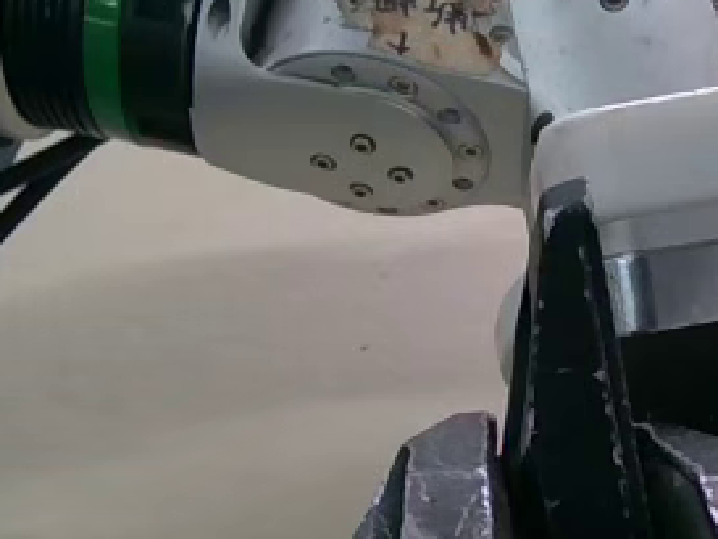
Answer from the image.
Q1. Give the 3D distance separating the point at (540,166) and the point at (88,456). Answer in a sentence.
A1. The distance is about 182 mm.

Q2. What's the distance from my viewpoint to the point at (540,166)? Tell me briefly.
A2. Looks like 119 mm.

Q3. what is distance of the point at (603,69) to the camera
Tell me briefly.
A3. Roughly 193 mm from the viewpoint.

Q4. Does the point at (385,332) lie farther from the camera than the point at (122,106)?
A4. yes

Q5. What distance is the point at (88,456) from the camera at? Answer in a sentence.
A5. The depth is 267 mm.

Q6. Is the point at (706,514) located more distant from the camera compared to the point at (38,182)?
A6. no

Q7. Next, the distance between the point at (122,106) and the point at (38,182). Tell me briefly.
A7. Roughly 56 mm.

